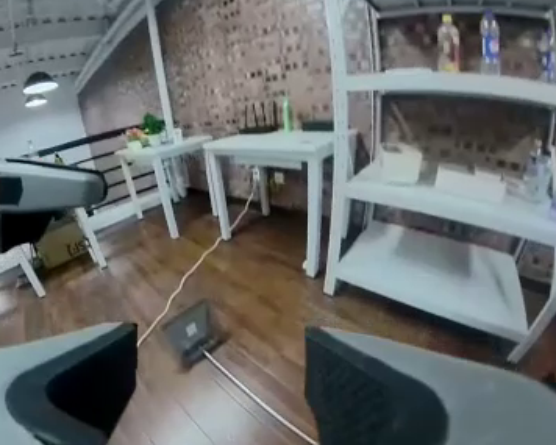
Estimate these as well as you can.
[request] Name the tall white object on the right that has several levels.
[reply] A shelving unit
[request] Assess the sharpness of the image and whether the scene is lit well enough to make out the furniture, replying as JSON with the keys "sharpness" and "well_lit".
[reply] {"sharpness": "somewhat blurry", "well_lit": true}
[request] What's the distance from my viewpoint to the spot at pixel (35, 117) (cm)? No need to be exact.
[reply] Roughly 350 cm.
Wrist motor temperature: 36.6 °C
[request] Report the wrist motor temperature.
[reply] 36.6 °C
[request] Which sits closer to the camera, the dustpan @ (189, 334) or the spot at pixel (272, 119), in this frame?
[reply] The dustpan @ (189, 334).
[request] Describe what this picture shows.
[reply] A gripper's jaws frame a room with a wooden floor, where a grey dustpan-like object with a long pale handle lies near white tables and a white shelving unit against a brick-patterned wall.
